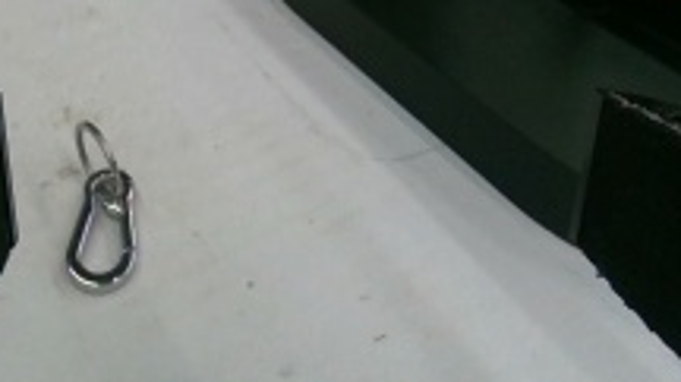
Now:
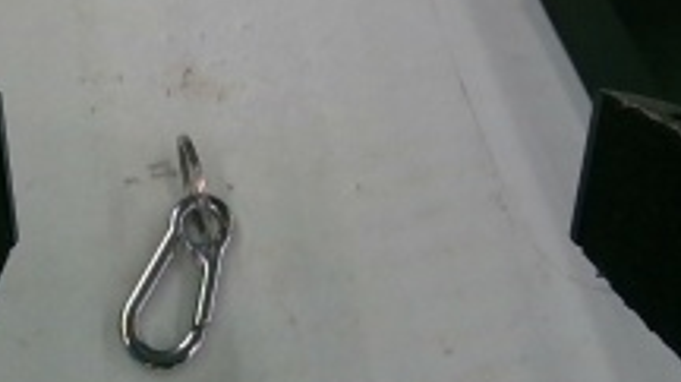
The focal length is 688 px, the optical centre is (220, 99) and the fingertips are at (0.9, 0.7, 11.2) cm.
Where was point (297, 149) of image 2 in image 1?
[164, 135]
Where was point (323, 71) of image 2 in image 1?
[167, 87]
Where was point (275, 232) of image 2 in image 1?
[165, 186]
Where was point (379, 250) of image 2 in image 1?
[243, 177]
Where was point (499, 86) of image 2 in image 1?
[291, 69]
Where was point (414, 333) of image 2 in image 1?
[284, 217]
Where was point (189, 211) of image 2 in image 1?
[96, 183]
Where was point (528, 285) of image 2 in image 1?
[349, 169]
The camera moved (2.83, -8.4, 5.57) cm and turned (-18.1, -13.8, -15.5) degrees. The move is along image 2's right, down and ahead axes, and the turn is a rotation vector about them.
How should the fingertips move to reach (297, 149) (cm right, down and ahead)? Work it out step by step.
Match in image 1: (164, 135)
Lens distortion: small
Corrected for the turn = (164, 135) rotated by (18.1, 13.8, 15.5) degrees = (354, -80)
Disparity in y = -80 − 149 = -229 px
Pixels from centre = -80 − 99 = -179 px
Depth = (focal length × move down − pixels from centre × move ahead) ÷ disparity = (688 × (-8.4) − (-179) × 5.57) ÷ (-229) = (-5779.2 − (-997.03)) ÷ (-229) = -4782.17 ÷ (-229) = 20.9 cm
Right of the camera = (x − centre x) × depth ÷ focal length = (297 − 220) × 20.9 ÷ 688 = 2.3 cm
Down from the camera = (y − centre y) × depth ÷ focal length = (149 − 99) × 20.9 ÷ 688 = 1.5 cm
Offset = (right, down, depth) − fingertips = (2.3, 1.5, 20.9) − (0.9, 0.7, 11.2) = (1.4, 0.8, 9.7) cm
Between the fingers? no
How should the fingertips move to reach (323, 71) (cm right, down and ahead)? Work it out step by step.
Match in image 1: (167, 87)
Lens distortion: small
Corrected for the turn = (167, 87) rotated by (18.1, 13.8, 15.5) degrees = (372, -131)
Disparity in y = -131 − 71 = -202 px
Pixels from centre = -131 − 99 = -230 px
Depth = (focal length × move down − pixels from centre × move ahead) ÷ disparity = (688 × (-8.4) − (-230) × 5.57) ÷ (-202) = (-5779.2 − (-1281.1)) ÷ (-202) = -4498.1 ÷ (-202) = 22.3 cm
Right of the camera = (x − centre x) × depth ÷ focal length = (323 − 220) × 22.3 ÷ 688 = 3.3 cm
Down from the camera = (y − centre y) × depth ÷ focal length = (71 − 99) × 22.3 ÷ 688 = -0.9 cm
Offset = (right, down, depth) − fingertips = (3.3, -0.9, 22.3) − (0.9, 0.7, 11.2) = (2.4, -1.6, 11.1) cm
Between the fingers? no
